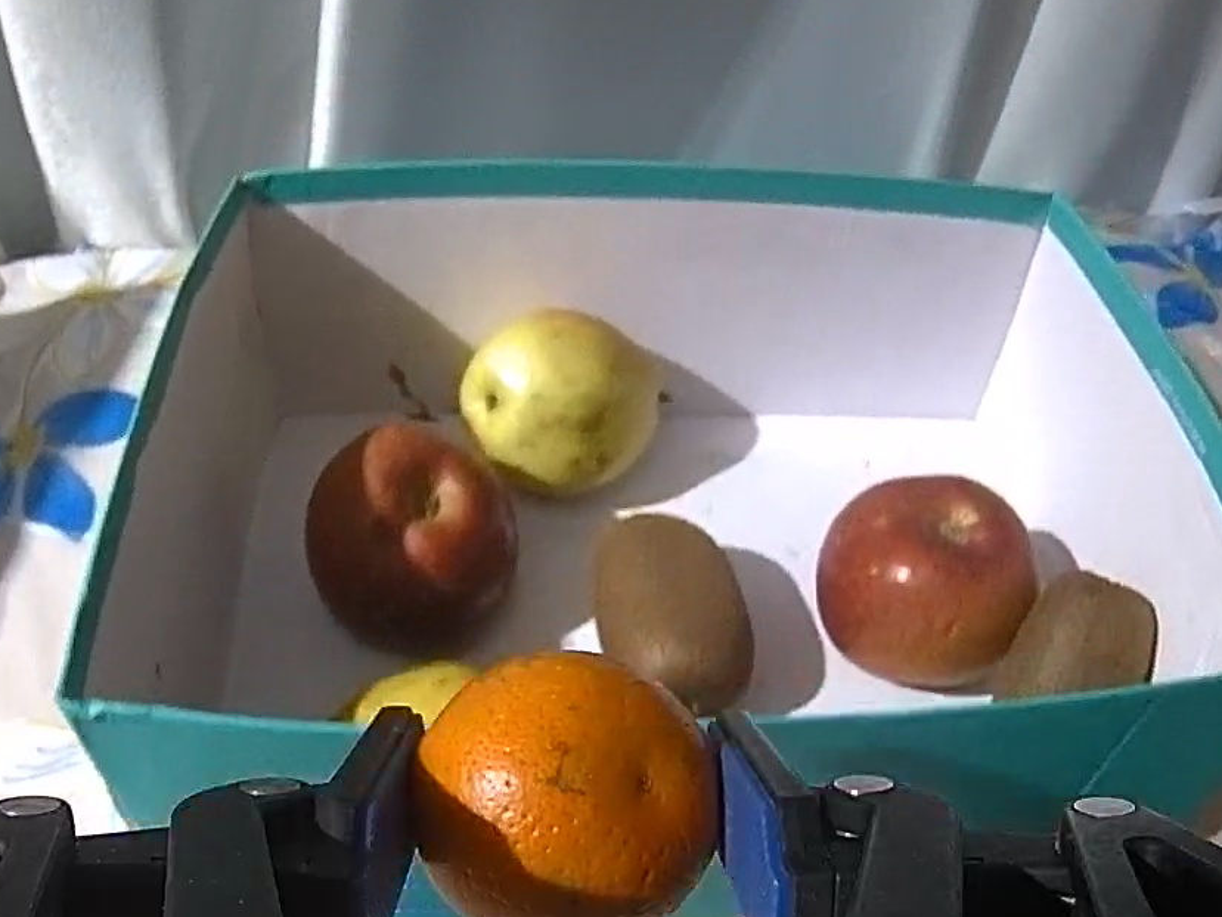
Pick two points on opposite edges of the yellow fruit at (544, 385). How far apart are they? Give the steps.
Physical size ≈ 6.4 cm
Endpoints: (488, 340), (636, 461)
Size in pixels = √((636 - 488)² + (461 - 340)²) = 191 px
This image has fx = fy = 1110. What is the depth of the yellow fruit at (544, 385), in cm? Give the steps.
Distance = focal length · physical size / size in pixels = 1110 · 6.4 / 191 = 37.2 cm
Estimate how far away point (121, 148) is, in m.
0.445
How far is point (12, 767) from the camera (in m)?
0.306
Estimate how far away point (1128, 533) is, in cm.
31.5
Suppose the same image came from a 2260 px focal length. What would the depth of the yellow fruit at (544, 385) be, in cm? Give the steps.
Distance = focal length · physical size / size in pixels = 2260 · 6.4 / 191 = 75.7 cm
